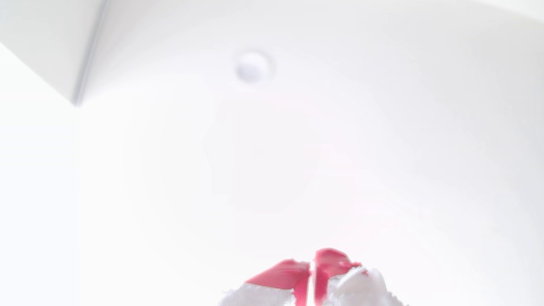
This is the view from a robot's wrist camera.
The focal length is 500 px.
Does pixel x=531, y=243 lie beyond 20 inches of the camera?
Nope
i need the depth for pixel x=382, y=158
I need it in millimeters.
Maybe 337 millimeters.
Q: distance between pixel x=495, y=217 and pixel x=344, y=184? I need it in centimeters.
About 12.0 centimeters.
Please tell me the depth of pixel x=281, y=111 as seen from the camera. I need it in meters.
Somewhere near 0.340 meters.
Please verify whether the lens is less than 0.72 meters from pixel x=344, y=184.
Yep
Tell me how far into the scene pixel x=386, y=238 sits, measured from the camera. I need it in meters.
Depth: 0.330 meters.
